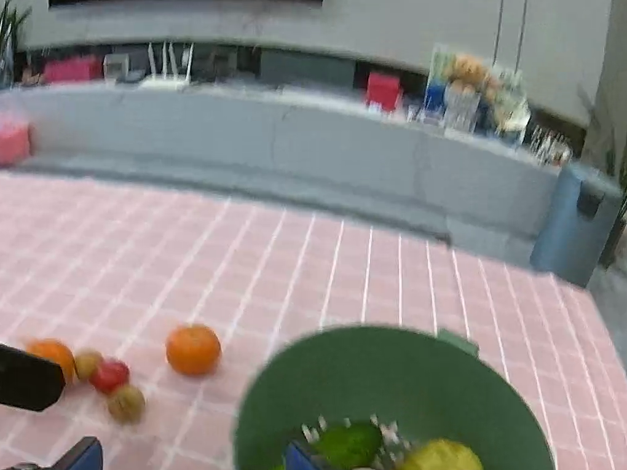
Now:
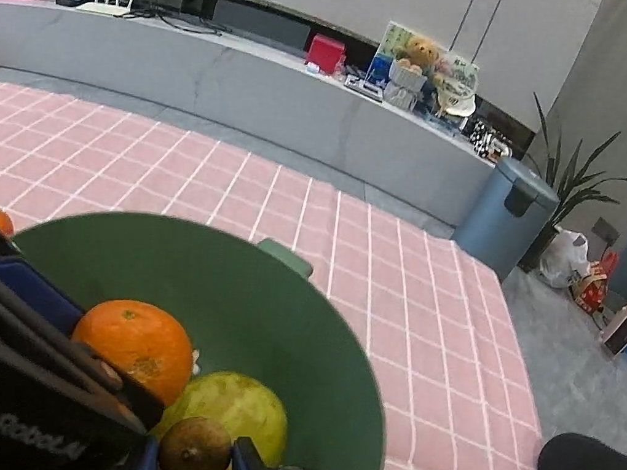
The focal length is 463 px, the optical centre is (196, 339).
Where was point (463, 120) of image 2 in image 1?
[521, 131]
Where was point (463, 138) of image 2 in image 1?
[525, 150]
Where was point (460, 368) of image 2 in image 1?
[578, 392]
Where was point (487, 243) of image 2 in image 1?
[567, 249]
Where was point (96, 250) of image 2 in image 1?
[319, 359]
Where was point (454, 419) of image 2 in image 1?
[581, 436]
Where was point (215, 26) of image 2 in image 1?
[271, 82]
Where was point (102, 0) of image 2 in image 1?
[160, 74]
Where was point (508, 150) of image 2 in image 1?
[568, 150]
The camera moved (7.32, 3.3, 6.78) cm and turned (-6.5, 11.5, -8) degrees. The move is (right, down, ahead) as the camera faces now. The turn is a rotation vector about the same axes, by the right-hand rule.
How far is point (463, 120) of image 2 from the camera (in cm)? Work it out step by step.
Match in image 1: (521, 131)
Lens distortion: too large to triangulate
Depth ≈ 138.6 cm
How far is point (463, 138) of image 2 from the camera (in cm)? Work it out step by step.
Match in image 1: (525, 150)
Lens distortion: too large to triangulate
Depth ≈ 141.2 cm
